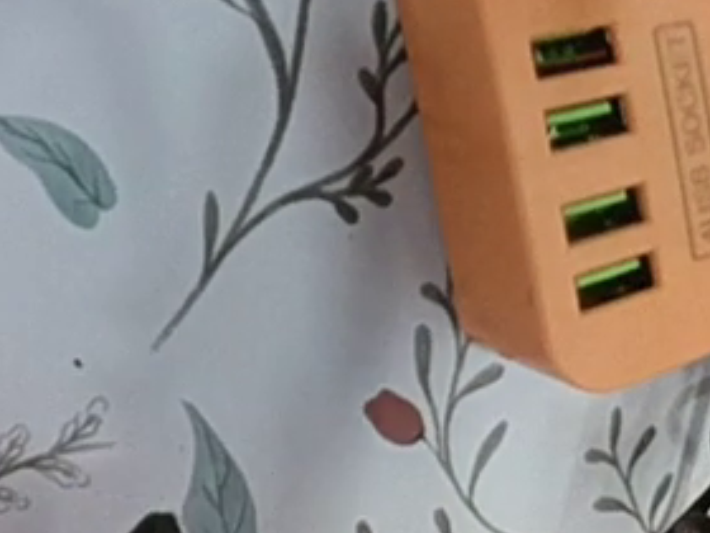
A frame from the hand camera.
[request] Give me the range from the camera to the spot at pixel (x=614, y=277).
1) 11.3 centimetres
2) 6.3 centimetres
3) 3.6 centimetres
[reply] 1)
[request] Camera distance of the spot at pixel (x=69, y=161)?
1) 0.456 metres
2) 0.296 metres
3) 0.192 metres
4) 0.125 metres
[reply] 4)
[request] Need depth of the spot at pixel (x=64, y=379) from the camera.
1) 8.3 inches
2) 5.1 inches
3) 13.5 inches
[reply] 2)
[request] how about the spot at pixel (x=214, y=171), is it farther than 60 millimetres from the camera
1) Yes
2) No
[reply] 1)
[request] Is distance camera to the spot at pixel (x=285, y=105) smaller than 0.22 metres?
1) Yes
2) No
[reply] 1)
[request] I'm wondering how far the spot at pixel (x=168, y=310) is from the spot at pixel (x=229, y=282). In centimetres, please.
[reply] 1.0 centimetres
